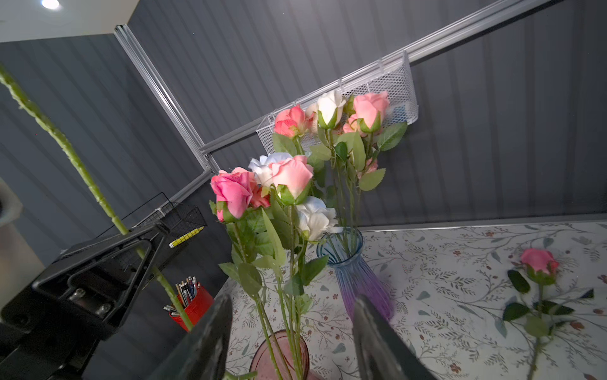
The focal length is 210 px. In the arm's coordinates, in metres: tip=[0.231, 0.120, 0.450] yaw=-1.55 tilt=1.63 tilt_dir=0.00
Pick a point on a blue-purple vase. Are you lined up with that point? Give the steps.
Blue-purple vase: at (358, 282)
Spot straight below the gripper: below the picture
Error right in the picture: about 0.012 m
Error up in the picture: about 0.261 m
Picture right, in the arm's axes = (cos(yaw), sin(yaw)) = (cos(-1.55), sin(-1.55)) = (0.021, -1.000)
Picture up, in the arm's axes = (-sin(yaw), cos(yaw)) = (1.000, 0.021)
Move = error right * picture right + error up * picture up = 0.012 * (0.021, -1.000) + 0.261 * (1.000, 0.021) = (0.261, -0.007) m
Target = tip + move = (0.231, 0.120) + (0.261, -0.007) = (0.492, 0.113) m
Distance to move = sqrt(0.261^2 + (-0.007)^2) = 0.261 m
Lined up (within 0.02 m)? 0.261 >= 0.02, so no
